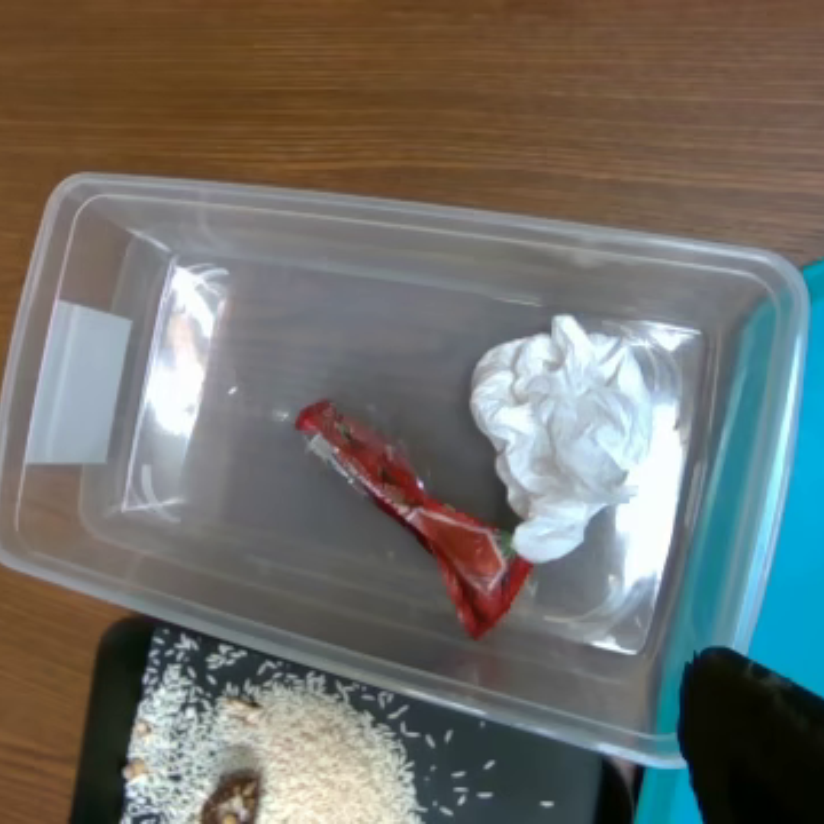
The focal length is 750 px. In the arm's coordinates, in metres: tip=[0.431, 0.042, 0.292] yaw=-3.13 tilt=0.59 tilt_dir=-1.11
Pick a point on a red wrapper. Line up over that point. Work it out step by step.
Red wrapper: pixel (481, 571)
Where the gripper would land: (482, 525)
Error right in the picture ~ 0.000 m
Error up in the picture ~ -0.021 m
Picture right, in the arm's axes = (cos(yaw), sin(yaw)) = (cos(-3.13), sin(-3.13)) = (-1.000, -0.012)
Picture up, in the arm's axes = (-sin(yaw), cos(yaw)) = (0.012, -1.000)
Move = error right * picture right + error up * picture up = 0.000 * (-1.000, -0.012) + (-0.021) * (0.012, -1.000) = (0.000, 0.021) m
Goal = tip + move = (0.431, 0.042) + (0.000, 0.021) = (0.431, 0.063) m
Distance to move = sqrt(0.000**2 + 0.021**2) = 0.021 m
Lined up before the move (within 0.02 m)? 0.021 >= 0.02, so no
